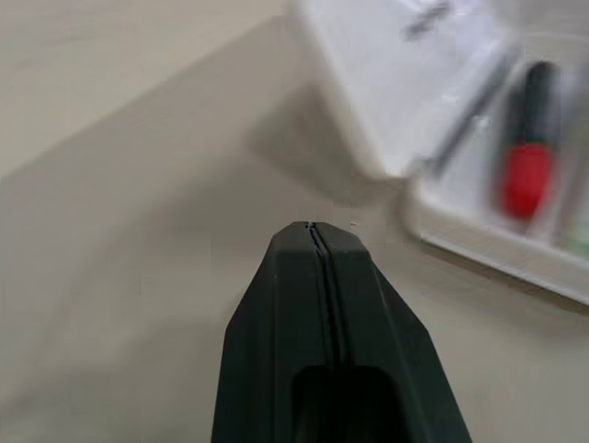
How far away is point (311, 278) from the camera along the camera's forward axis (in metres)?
0.070

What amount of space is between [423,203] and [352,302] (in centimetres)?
12.1

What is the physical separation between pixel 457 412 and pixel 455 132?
7.30 inches

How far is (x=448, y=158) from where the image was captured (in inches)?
8.24

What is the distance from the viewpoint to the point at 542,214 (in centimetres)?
18.4

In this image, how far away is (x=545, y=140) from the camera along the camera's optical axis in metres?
0.213

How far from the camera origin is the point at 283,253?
0.242 feet

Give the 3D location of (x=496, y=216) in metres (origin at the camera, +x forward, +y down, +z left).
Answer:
(0.189, -0.002, -0.087)

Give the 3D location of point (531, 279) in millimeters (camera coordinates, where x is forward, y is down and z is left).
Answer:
(165, 22, -89)

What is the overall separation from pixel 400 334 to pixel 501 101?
0.225 metres

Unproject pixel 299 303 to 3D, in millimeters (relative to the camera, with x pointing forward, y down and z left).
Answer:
(66, 12, -1)

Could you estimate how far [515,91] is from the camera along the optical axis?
251 millimetres

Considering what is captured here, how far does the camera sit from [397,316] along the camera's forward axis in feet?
0.221

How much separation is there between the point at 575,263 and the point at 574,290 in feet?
0.034

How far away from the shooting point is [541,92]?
9.04 inches

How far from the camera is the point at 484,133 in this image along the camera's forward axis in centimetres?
22.7

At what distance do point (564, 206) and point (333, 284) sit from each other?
0.529 feet
